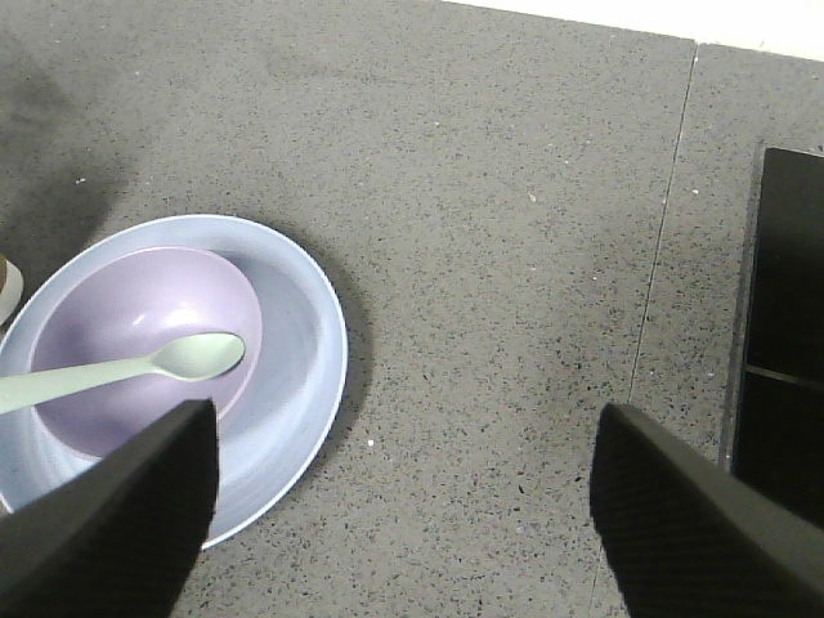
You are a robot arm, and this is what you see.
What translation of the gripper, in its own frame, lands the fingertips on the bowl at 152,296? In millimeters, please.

The hand-frame displacement from the fingertips to the bowl at 152,296 is 171 millimeters to the left, 88 millimeters down and 297 millimeters forward.

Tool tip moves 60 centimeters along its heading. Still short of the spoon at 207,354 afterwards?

No.

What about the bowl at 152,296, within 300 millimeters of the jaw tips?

No.

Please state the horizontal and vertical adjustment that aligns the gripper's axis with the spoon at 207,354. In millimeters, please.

The gripper should go 127 millimeters to the left and 114 millimeters down.

